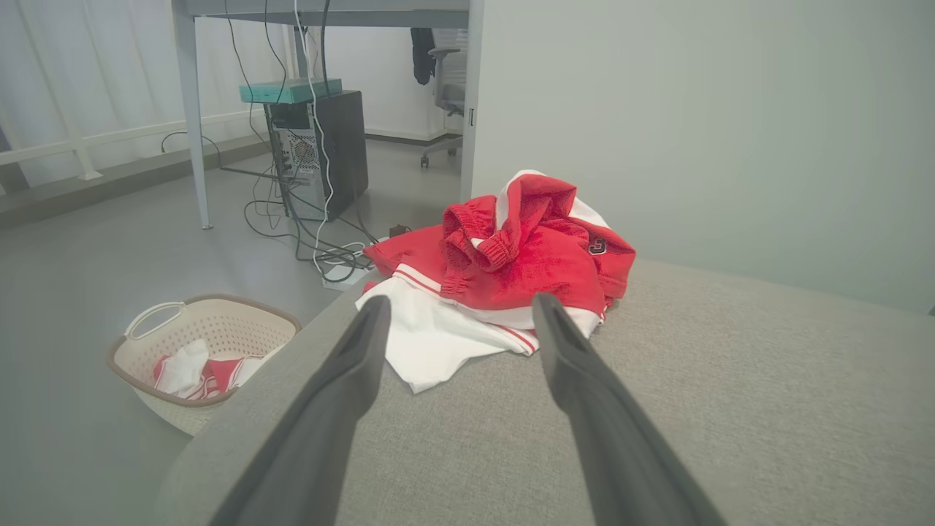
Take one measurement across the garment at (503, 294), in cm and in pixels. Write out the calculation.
Physical span ≈ 15.6 cm
Edges: (459, 204), (532, 352)
Span in pixels = √((532 - 459)² + (352 - 204)²) = 165 px
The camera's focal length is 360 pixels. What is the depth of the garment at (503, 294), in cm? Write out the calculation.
Distance = focal length × physical span / span in pixels = 360 × 15.6 / 165 = 34.0 cm
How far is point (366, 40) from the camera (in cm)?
241.8
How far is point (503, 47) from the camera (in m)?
0.685
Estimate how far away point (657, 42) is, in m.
0.596
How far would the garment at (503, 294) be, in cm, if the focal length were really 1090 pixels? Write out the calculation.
Distance = focal length × physical span / span in pixels = 1090 × 15.6 / 165 = 103.1 cm
